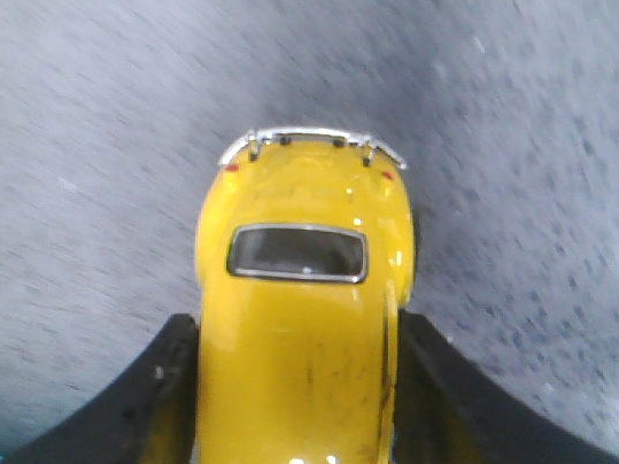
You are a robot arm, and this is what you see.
Camera-to-point (296, 172) range?
(1) 920 mm (2) 116 mm (3) 231 mm (4) 461 mm
2
Estimate how far from the lens point (296, 389) is.
(1) 98 mm (2) 37 mm (3) 61 mm
1
Tell me the distance from the viewpoint to point (7, 326).
(1) 414 mm (2) 241 mm (3) 709 mm
2
As seen in the photo, which lies farther from the camera: point (343, 118) or point (196, 362)?
(1) point (196, 362) (2) point (343, 118)
2
What distance separates point (501, 201) from the camera?
(1) 270 mm (2) 166 mm
2
